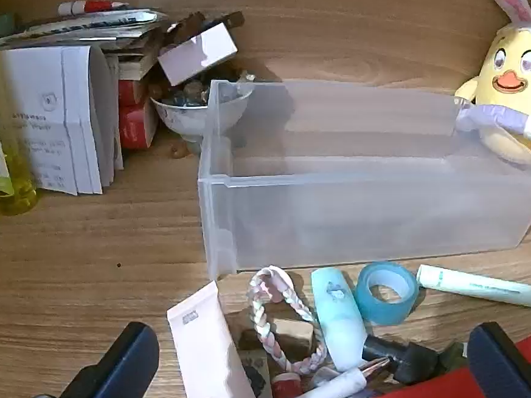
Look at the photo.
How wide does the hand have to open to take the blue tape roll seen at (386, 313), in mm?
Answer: The width across the blue tape roll seen at (386, 313) works out to 36 millimetres.
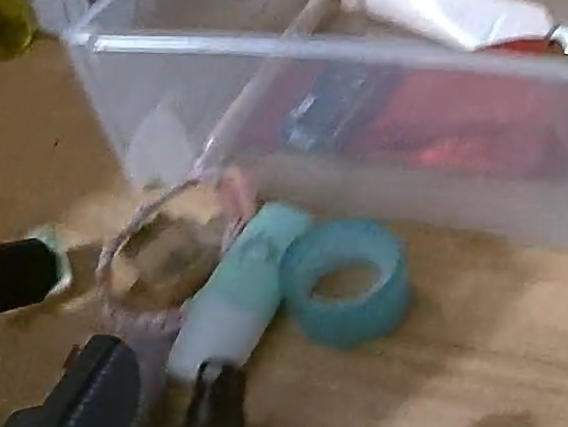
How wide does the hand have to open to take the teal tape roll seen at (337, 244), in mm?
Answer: The width across the teal tape roll seen at (337, 244) works out to 39 millimetres.
